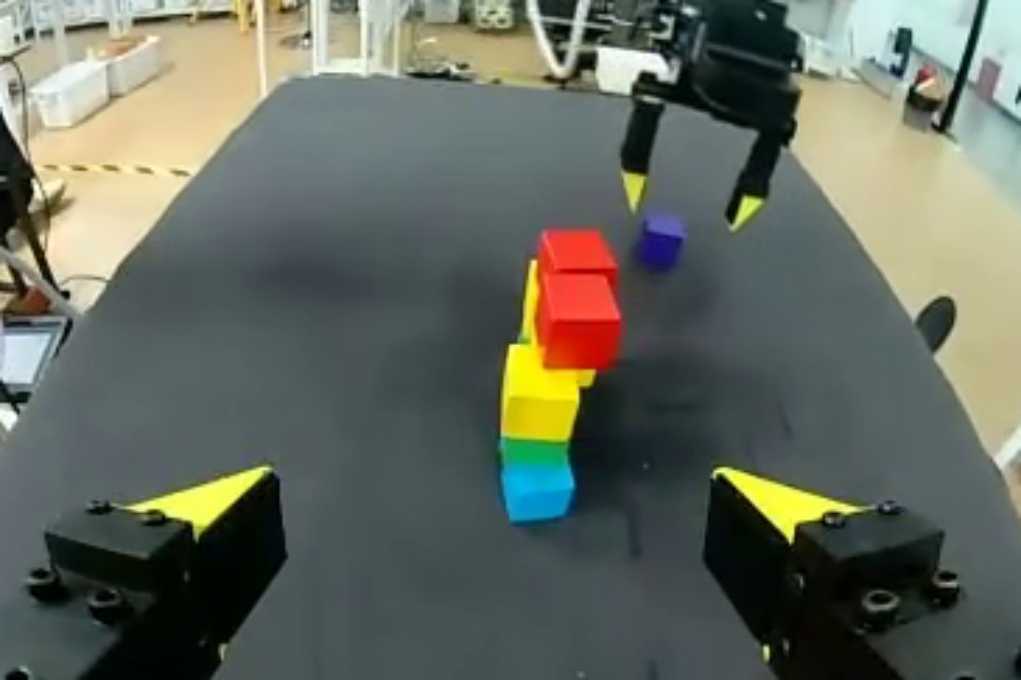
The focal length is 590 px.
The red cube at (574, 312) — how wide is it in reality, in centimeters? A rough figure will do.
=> 3 cm
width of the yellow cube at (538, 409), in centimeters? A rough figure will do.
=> 3 cm
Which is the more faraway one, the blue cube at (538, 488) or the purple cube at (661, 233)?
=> the purple cube
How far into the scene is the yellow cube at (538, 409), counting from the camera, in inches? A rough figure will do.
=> 10 in
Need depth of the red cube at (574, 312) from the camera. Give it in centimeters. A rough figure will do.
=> 24 cm
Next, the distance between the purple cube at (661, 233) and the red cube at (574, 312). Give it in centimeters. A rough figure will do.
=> 24 cm
